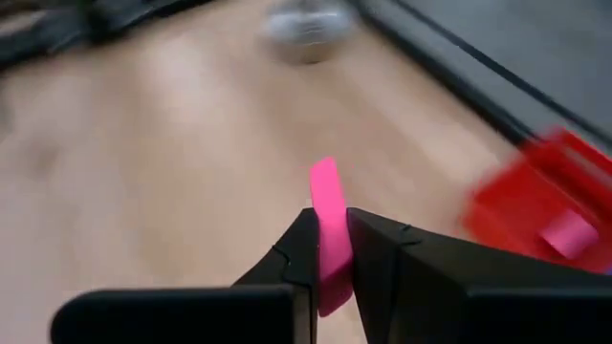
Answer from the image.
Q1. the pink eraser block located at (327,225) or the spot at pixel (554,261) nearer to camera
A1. pink eraser block located at (327,225)

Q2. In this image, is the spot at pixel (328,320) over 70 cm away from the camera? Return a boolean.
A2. False

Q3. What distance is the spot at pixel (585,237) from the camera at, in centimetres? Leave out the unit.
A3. 30.8

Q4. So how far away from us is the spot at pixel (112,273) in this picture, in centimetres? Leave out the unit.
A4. 30.5

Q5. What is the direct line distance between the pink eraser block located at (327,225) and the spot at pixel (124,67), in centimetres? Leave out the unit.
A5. 48.4

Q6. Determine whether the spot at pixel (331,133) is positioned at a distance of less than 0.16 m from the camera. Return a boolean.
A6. False

